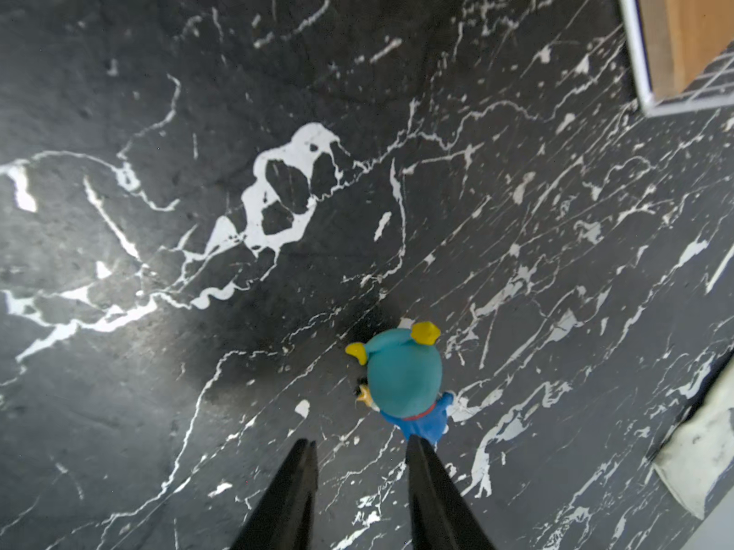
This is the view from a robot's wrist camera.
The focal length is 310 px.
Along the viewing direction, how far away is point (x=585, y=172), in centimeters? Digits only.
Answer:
14.9
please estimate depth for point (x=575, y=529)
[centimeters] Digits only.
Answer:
25.3
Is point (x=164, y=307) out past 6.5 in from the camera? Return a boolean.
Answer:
false
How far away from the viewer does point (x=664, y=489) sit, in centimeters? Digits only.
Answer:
30.6
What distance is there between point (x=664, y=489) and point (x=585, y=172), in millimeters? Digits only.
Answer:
348
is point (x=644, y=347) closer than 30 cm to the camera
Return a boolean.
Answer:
true
